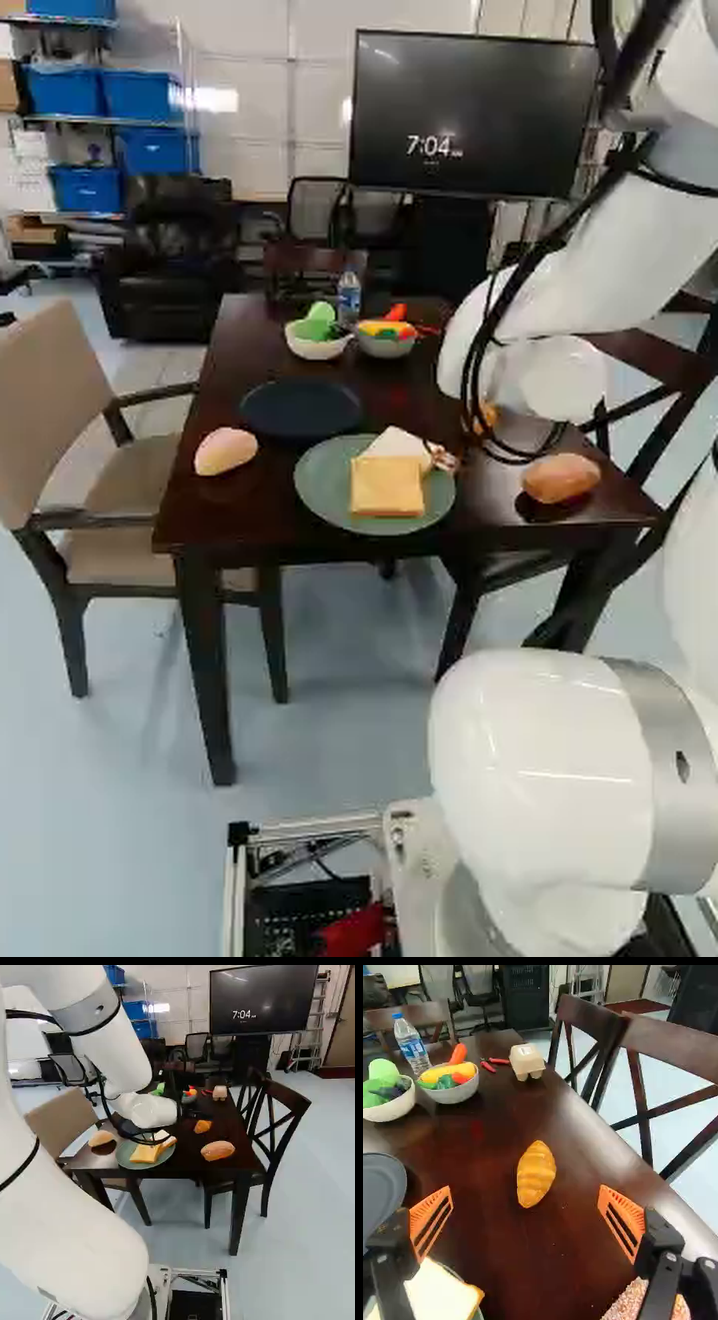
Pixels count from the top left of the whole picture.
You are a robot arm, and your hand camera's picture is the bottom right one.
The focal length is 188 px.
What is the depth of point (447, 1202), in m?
0.173
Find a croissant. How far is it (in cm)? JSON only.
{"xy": [535, 1174], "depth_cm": 31.1}
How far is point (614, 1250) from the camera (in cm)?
26.4
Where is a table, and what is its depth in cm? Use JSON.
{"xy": [528, 1271], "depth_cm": 25.4}
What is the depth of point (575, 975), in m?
3.319
